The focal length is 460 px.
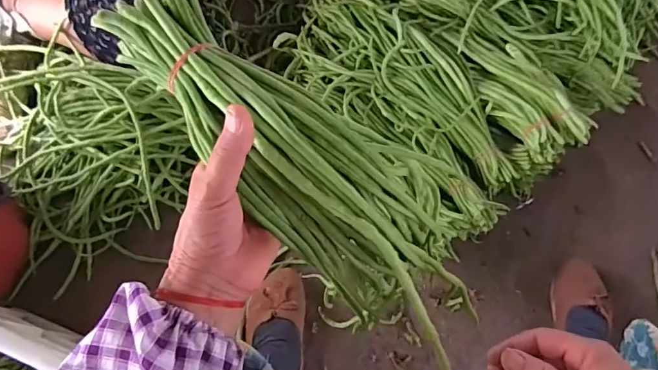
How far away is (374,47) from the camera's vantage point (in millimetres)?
771

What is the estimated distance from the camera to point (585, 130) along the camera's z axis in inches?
29.69

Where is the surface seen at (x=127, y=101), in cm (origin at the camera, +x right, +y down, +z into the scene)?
(-32.0, -13.1, 73.8)

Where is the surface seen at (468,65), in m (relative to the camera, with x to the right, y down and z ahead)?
(0.236, -0.202, 0.787)

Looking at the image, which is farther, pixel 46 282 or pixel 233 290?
pixel 46 282

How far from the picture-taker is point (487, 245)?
80.3cm

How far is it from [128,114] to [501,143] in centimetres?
62.4

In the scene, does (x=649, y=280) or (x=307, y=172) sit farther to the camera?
(x=649, y=280)

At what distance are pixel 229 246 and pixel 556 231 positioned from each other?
69.6cm

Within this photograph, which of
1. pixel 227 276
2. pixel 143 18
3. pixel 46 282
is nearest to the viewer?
pixel 227 276

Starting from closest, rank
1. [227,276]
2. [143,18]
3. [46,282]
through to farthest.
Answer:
[227,276] → [143,18] → [46,282]

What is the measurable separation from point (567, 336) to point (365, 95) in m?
0.538

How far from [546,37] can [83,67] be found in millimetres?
791

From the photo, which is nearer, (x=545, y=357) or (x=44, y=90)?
(x=545, y=357)

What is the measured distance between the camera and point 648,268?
0.799m

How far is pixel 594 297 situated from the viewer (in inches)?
28.04

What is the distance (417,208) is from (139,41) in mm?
227

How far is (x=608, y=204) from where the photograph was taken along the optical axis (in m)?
0.869

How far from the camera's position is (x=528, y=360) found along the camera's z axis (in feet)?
1.094

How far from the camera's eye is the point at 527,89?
753 millimetres

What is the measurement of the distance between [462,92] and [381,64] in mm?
140

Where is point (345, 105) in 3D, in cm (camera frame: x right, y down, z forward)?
(2.8, -13.4, 78.5)

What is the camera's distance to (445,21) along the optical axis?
0.815m
